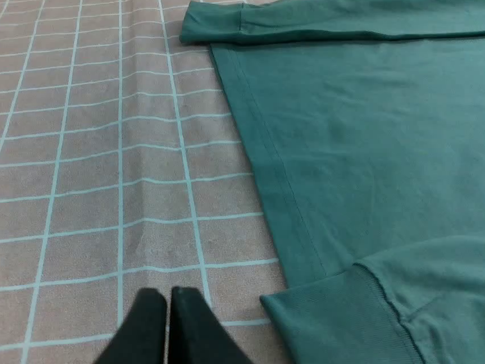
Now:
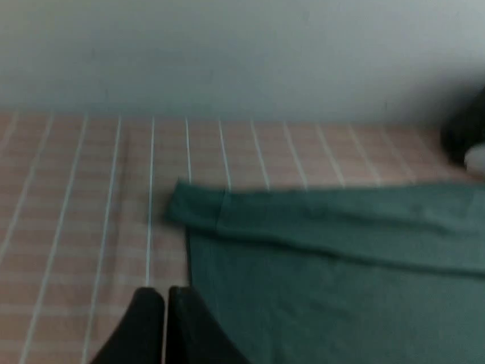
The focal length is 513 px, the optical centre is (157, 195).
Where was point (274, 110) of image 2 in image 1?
out of view
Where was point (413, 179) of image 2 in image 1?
out of view
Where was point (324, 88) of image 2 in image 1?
out of view
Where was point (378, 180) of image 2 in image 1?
out of view
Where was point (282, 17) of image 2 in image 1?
out of view
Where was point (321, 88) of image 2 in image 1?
out of view
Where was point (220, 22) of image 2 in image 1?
out of view
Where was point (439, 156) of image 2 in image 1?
out of view
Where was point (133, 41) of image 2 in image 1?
out of view
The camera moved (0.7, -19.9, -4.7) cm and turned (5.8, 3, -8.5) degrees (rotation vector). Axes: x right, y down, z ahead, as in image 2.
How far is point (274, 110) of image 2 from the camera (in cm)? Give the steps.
Same point in image 1: out of view, so can't triangulate
Depth ≈ 74.5 cm
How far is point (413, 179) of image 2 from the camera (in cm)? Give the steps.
Same point in image 1: out of view, so can't triangulate
Depth ≈ 69.8 cm
